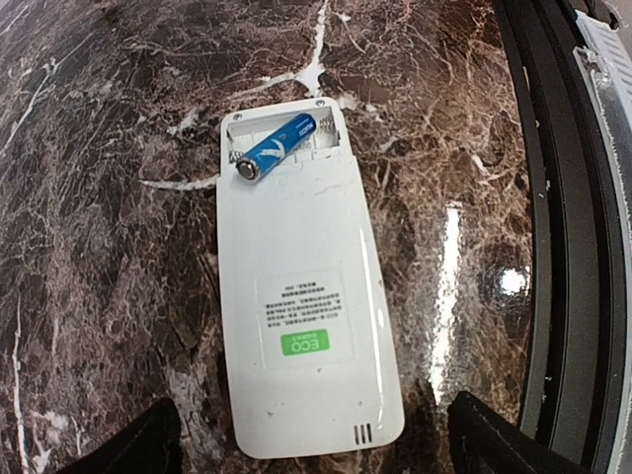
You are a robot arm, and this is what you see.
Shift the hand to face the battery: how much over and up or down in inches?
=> 0.8 inches to the left; 2.5 inches up.
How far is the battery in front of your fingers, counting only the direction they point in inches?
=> ~2.0 inches.
